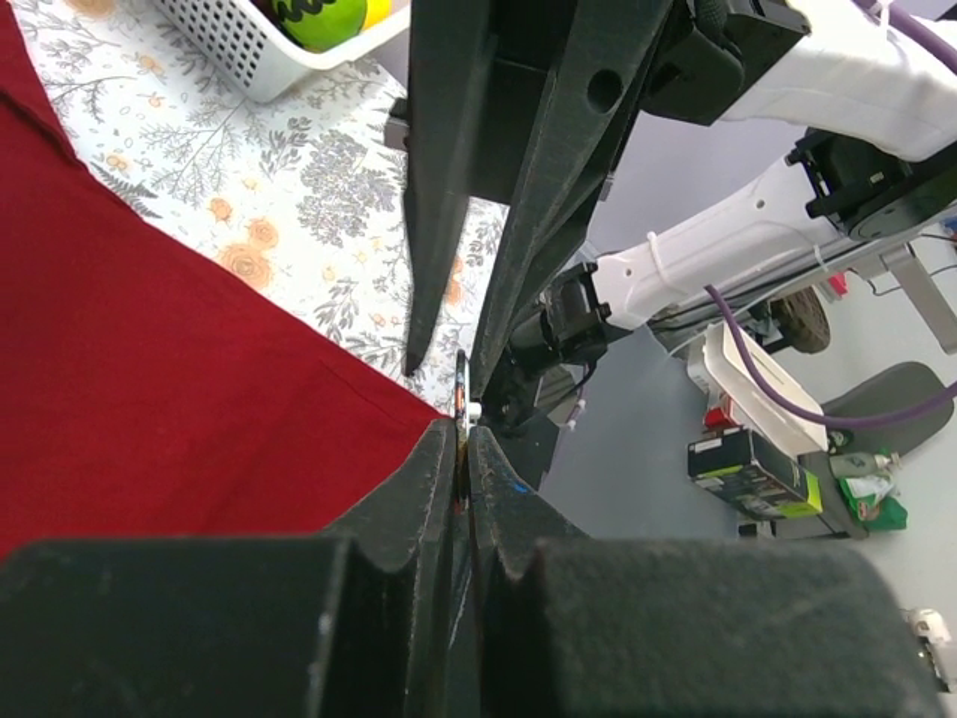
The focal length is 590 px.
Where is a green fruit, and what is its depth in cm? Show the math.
Position in the image: (317, 23)
Edges: (283, 26), (361, 26)
Apparent size = 361 − 283 = 78 px
Real size ≈ 6.8 cm
Depth = focal length × real size ÷ apparent size = 590 × 6.8 ÷ 78 = 51.4 cm
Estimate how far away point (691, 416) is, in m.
0.883
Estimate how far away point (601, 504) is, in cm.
67.4
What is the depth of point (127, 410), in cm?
39.0
